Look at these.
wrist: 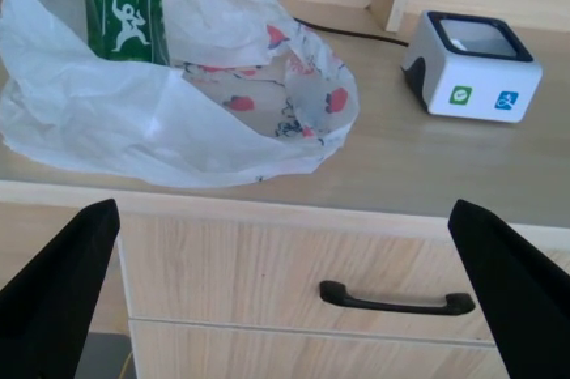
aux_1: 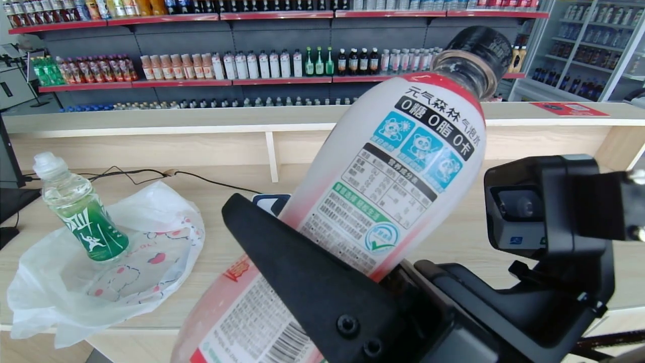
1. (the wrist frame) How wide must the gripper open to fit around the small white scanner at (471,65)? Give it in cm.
12.7 cm.
